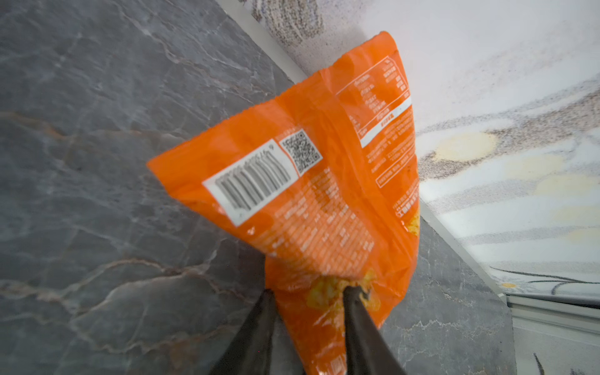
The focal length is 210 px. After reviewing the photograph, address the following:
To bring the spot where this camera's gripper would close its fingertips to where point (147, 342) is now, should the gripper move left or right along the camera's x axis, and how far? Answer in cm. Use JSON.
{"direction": "left", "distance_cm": 5.6}

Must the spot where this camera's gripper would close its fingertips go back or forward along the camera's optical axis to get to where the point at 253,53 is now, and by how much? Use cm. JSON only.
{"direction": "forward", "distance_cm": 3.3}

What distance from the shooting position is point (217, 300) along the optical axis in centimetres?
9.1

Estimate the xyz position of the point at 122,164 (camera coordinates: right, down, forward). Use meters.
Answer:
(-0.070, -0.006, 0.080)

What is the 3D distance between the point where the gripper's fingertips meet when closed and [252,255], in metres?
0.032

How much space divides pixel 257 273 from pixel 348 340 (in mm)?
50

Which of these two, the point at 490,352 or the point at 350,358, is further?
the point at 490,352

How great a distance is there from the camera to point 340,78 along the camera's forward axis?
0.105m

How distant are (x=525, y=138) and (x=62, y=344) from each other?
28.0 centimetres

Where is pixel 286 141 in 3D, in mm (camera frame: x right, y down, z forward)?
(-7, -15, 82)

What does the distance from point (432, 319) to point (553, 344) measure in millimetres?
343

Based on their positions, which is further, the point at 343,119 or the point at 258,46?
the point at 258,46

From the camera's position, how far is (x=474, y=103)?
0.158 meters

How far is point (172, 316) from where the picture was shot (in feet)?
0.265

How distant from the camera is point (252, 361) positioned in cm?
6.0

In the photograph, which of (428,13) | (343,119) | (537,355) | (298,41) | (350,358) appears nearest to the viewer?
(350,358)

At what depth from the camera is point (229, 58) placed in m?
0.118

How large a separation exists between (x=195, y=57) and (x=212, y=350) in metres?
0.125

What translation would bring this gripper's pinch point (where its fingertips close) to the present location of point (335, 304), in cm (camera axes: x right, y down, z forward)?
(1.1, -0.5, -1.0)

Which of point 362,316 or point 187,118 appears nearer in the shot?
point 362,316

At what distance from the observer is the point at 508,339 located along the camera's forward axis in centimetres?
30.1

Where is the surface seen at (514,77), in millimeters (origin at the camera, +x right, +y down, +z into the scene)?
(137, -64, 138)

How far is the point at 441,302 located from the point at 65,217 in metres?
0.273

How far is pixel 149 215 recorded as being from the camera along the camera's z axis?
8.2cm

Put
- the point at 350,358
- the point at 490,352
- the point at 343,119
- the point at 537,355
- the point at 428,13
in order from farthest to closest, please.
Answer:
the point at 537,355, the point at 490,352, the point at 428,13, the point at 343,119, the point at 350,358

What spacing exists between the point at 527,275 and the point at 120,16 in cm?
52.0

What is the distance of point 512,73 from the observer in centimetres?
13.7
